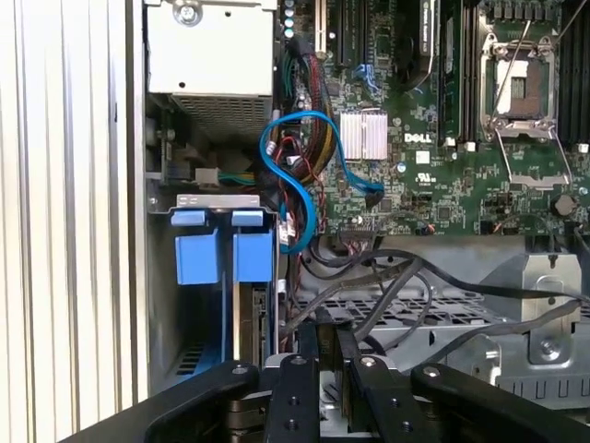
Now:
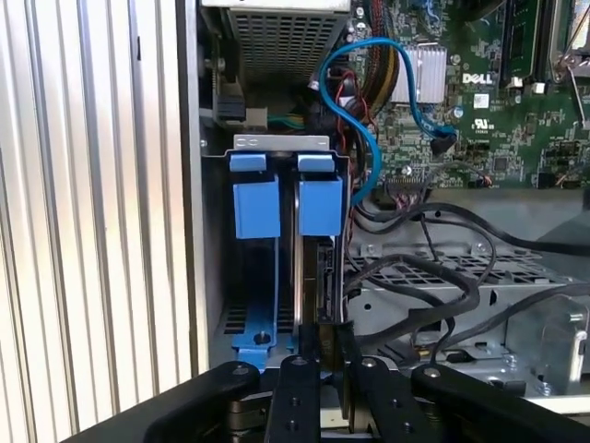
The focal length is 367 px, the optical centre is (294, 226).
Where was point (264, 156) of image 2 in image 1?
[203, 212]
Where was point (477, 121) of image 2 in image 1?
[419, 175]
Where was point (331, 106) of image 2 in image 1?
[271, 168]
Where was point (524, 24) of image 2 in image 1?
[451, 93]
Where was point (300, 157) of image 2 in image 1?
[234, 213]
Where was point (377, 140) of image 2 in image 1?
[326, 193]
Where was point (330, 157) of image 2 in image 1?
[260, 213]
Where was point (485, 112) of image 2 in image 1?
[426, 167]
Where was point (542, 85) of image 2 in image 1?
[473, 144]
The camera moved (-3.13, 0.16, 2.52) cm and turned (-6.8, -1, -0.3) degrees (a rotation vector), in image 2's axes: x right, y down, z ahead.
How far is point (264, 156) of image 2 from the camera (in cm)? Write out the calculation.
In image 1: (203, 212)
Lens distortion: small
Without the rotation = (203, 212) rotated by (6.8, 1, 0.3) degrees = (209, 168)
Parallax in x = 209 − 264 = -55 px
Pixels from centre = 209 − 294 = -85 px
Depth = (focal length × move right − pixels from centre × move ahead) / parallax = (367 × (-3.13) − (-85) × 2.52) / (-55) = (-1148.71 − (-214.2)) / (-55) = -934.51 / (-55) = 17.0 cm
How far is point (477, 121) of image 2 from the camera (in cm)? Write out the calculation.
In image 1: (419, 175)
Lens distortion: small
Without the rotation = (419, 175) rotated by (6.8, 1, 0.3) degrees = (430, 130)
Parallax in x = 430 − 477 = -47 px
Pixels from centre = 430 − 294 = 136 px
Depth = (focal length × move right − pixels from centre × move ahead) / parallax = (367 × (-3.13) − 136 × 2.52) / (-47) = (-1148.71 − 342.72) / (-47) = -1491.43 / (-47) = 31.7 cm
